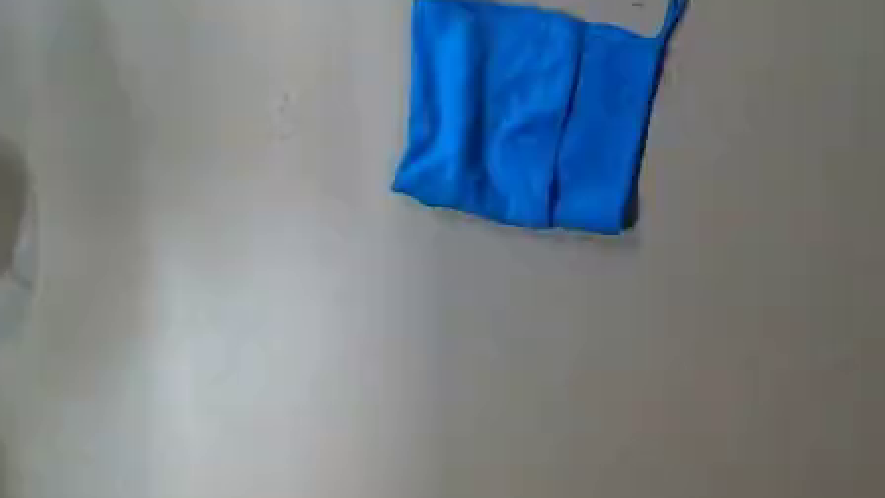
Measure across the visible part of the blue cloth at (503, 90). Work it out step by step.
Actual size ≈ 17.0 cm
Edges: (411, 80), (650, 107)
Size in pixels = √((650 − 411)² + (107 − 80)²) = 241 px
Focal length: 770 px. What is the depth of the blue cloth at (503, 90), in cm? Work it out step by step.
Depth = focal length × actual size ÷ size in pixels = 770 × 17.0 ÷ 241 = 54.3 cm
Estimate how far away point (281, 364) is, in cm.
59.2
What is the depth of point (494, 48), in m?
0.533
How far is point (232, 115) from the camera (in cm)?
55.6
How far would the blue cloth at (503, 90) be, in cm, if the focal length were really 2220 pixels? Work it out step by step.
Depth = focal length × actual size ÷ size in pixels = 2220 × 17.0 ÷ 241 = 156.6 cm
